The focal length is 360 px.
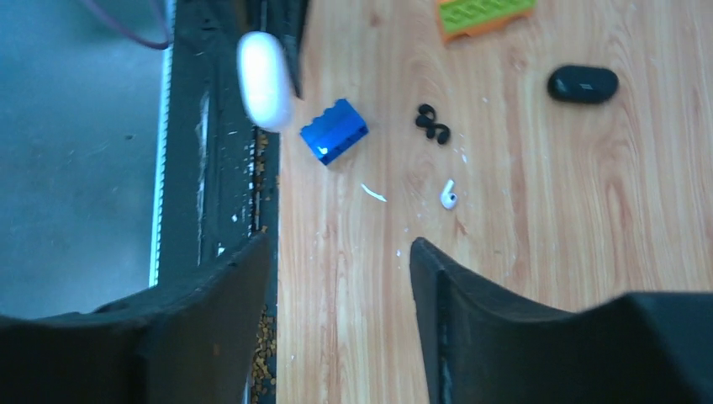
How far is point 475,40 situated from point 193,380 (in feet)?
1.43

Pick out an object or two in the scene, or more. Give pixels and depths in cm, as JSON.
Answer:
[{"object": "blue brick", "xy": [334, 131], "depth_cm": 38.9}, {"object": "white scrap", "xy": [373, 194], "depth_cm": 40.6}, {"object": "closed black charging case", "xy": [583, 83], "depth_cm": 36.2}]

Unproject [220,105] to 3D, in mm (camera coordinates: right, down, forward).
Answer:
(-165, -117, 448)

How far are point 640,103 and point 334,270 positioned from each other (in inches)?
14.53

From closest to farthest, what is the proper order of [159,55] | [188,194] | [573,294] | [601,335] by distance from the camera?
[601,335] < [573,294] < [188,194] < [159,55]

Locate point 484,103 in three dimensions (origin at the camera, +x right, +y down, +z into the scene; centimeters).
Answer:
(14.6, -10.6, 39.9)

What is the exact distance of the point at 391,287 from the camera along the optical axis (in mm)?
390

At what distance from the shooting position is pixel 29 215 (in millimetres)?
473

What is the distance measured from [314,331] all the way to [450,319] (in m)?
0.34

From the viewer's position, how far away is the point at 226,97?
17.66 inches

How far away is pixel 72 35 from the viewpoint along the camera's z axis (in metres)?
0.50

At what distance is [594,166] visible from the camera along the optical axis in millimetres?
372

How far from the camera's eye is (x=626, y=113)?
0.37 metres

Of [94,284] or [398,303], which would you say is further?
[94,284]

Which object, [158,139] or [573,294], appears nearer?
[573,294]

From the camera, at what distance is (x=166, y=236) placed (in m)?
0.44

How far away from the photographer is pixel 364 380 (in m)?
0.38

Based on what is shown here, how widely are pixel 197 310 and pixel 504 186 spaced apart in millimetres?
363
